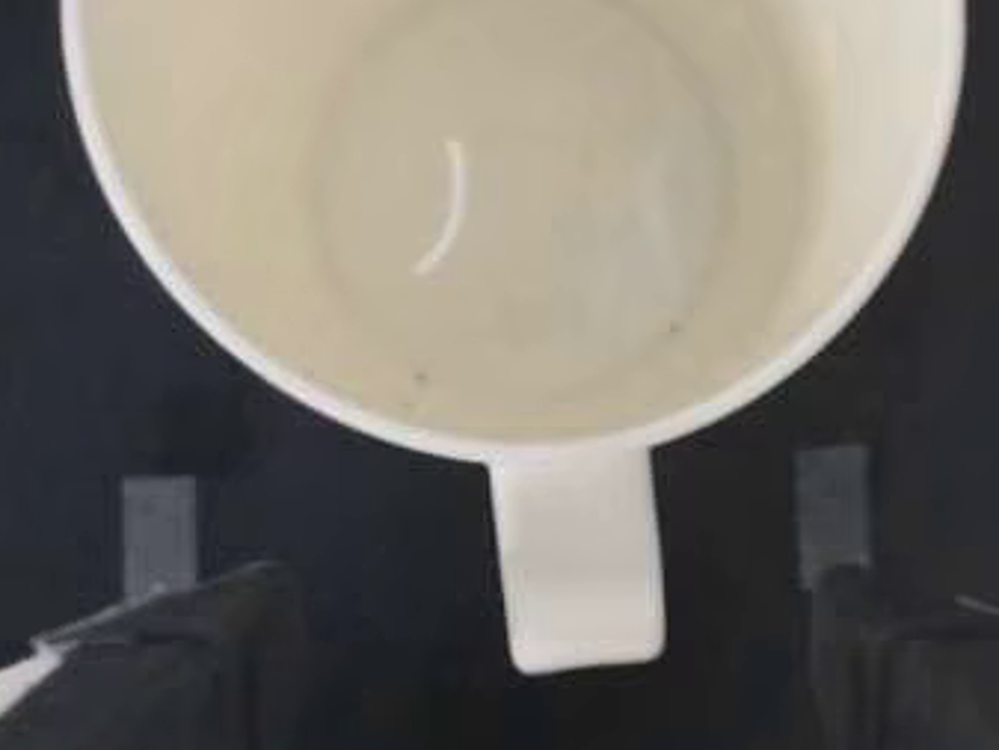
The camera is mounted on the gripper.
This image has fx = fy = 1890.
A scan reads the image's pixels row by row starting from the top. Which does it reach first, the cup or the white handle? The cup
With y measured upward from the image's bottom edge, which of the cup or the white handle comes first when sorting by y ascending? The white handle
